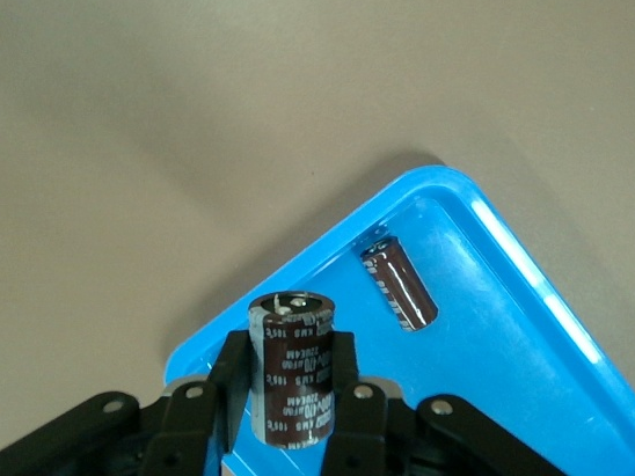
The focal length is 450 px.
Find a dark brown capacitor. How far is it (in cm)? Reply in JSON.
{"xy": [289, 320], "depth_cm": 14.2}
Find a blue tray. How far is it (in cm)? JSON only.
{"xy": [505, 348], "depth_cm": 33.4}
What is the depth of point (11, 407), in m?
0.368
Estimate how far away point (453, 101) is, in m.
0.309
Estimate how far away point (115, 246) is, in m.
0.340
